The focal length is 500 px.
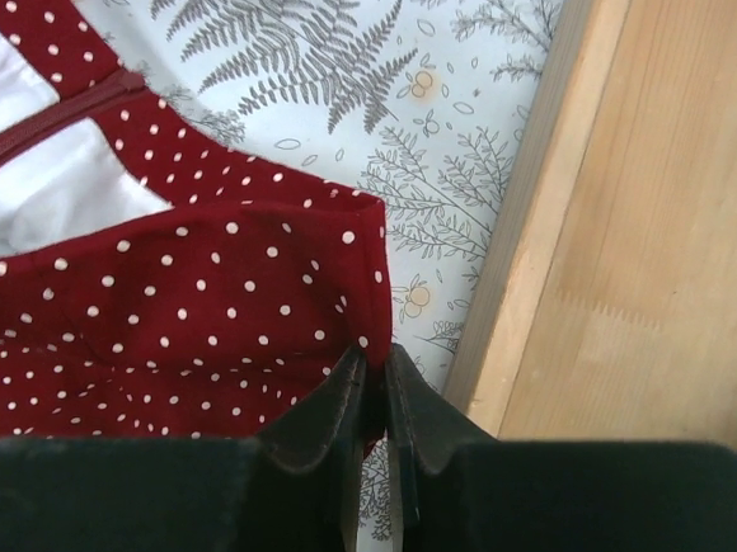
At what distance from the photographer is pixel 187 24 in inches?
9.91

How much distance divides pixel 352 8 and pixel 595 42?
0.392ft

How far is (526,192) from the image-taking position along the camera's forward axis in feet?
0.692

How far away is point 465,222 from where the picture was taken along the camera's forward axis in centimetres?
25.2

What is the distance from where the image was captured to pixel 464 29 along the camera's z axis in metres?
0.255

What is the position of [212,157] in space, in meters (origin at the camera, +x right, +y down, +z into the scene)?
(-0.072, -0.055, 0.235)

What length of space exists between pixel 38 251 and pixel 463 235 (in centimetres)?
19.1

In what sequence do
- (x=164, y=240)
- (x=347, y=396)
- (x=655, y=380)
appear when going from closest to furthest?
(x=347, y=396), (x=164, y=240), (x=655, y=380)

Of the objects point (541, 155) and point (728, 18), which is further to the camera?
point (728, 18)

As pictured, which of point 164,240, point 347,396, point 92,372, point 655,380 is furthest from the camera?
point 655,380

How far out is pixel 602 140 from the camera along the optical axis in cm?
25.0

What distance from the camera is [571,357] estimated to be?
24.6cm

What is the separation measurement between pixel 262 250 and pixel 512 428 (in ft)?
0.499

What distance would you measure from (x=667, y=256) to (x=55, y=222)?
0.291m

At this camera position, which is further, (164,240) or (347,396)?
(164,240)

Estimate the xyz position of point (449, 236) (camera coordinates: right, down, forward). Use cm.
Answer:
(4.1, -2.0, 25.2)

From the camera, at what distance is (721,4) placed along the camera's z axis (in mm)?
254

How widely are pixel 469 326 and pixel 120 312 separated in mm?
152

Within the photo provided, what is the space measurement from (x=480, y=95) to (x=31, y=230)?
22.0cm

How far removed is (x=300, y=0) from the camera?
0.254 metres

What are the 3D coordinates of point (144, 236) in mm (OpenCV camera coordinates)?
(-89, -16, 201)

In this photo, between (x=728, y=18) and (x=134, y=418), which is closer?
(x=134, y=418)

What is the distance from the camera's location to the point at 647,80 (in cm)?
25.2
